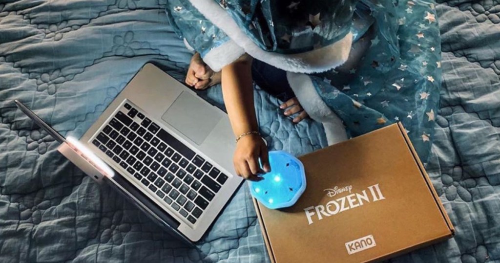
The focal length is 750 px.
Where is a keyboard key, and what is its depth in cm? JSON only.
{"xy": [175, 144], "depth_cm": 153.5}
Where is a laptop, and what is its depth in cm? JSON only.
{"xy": [164, 152], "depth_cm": 153.2}
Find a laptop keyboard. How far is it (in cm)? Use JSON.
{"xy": [160, 162], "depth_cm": 152.5}
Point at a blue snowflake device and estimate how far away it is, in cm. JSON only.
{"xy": [280, 182], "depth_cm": 138.2}
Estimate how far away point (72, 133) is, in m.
1.551
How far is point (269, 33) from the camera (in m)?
1.250
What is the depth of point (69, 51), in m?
1.602
